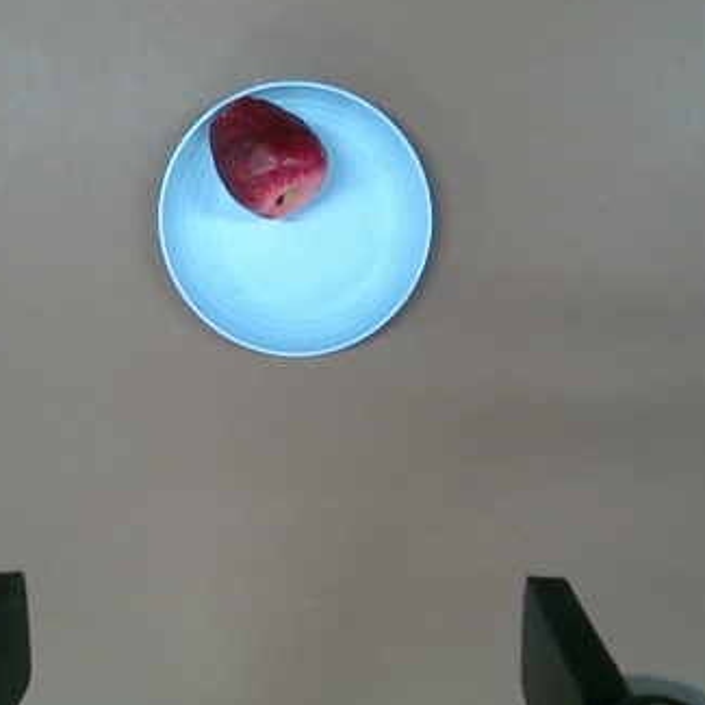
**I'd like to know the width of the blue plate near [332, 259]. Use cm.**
Somewhere near 20.1 cm.

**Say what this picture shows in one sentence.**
A dark red fruit that looks like an apple sits on a light blue plate on a plain brownish-grey surface.

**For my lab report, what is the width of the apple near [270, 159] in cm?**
That'd be about 8.2 cm.

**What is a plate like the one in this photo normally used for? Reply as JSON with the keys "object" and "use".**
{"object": "plate", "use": "holding or serving food"}

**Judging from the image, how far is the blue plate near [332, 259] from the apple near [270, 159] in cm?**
About 11.1 cm, straight-line.

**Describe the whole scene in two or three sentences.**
A round, light blue plate rests on a plain brownish-grey surface, with a shiny dark red fruit resembling an apple near its upper-left edge. Two dark gripper fingers poke in at the bottom left and bottom right of the view. The rest of the surface is mostly empty.

